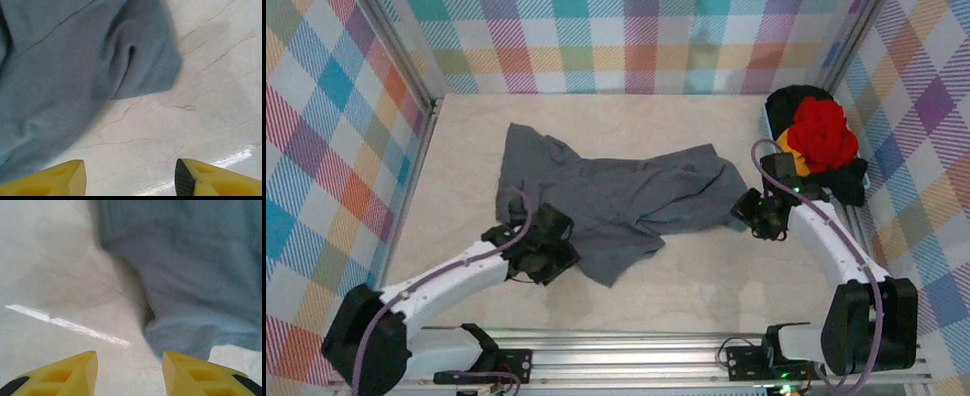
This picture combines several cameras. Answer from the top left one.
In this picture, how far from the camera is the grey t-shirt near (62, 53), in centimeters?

17.9 cm or so.

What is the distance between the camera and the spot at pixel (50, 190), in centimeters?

Approximately 6.8 cm.

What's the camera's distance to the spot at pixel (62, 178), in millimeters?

74 mm, roughly.

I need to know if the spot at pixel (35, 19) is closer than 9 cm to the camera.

nope

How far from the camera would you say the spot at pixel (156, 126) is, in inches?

7.1 in or so.

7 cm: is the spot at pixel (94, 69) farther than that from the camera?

yep

